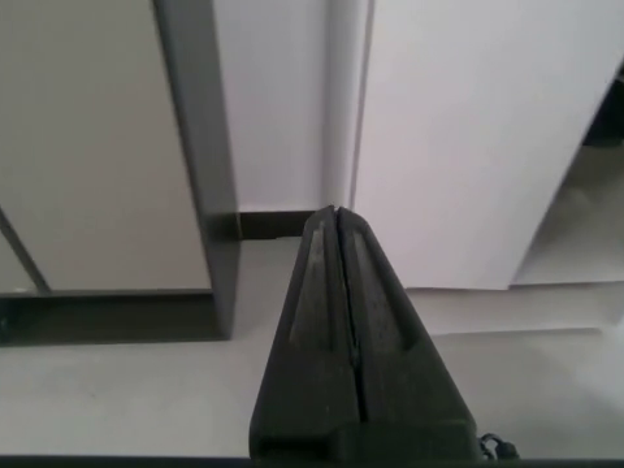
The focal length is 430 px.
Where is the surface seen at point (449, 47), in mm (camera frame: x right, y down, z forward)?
(128, -174, 403)

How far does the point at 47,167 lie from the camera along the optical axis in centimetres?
45.8

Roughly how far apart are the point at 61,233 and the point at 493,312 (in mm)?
675

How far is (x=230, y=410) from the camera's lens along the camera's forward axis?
618 millimetres

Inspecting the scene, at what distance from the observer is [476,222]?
54.7 cm

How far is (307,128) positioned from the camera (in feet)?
2.399

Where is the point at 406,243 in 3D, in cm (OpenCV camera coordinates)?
(12.3, 1.3, 56.5)

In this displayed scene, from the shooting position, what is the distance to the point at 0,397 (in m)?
0.622

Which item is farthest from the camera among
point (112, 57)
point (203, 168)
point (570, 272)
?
point (570, 272)

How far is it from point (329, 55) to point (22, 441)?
0.688 meters

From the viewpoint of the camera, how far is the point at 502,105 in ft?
1.458

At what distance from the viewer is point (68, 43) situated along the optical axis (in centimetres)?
37.8

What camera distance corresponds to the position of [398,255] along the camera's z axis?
1.896 ft

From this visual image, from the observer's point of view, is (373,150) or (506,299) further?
(506,299)

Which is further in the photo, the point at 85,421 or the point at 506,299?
the point at 506,299

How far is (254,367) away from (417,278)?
0.947 feet

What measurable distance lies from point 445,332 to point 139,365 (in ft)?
1.650

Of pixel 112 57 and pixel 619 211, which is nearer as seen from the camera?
pixel 112 57

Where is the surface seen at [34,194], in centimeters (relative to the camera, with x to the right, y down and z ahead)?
(-32.0, -4.6, 48.1)

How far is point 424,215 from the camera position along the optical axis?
1.751 feet

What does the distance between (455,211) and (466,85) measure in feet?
0.528

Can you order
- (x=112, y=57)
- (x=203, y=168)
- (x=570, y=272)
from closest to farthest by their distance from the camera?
1. (x=112, y=57)
2. (x=203, y=168)
3. (x=570, y=272)

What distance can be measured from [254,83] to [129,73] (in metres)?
0.309
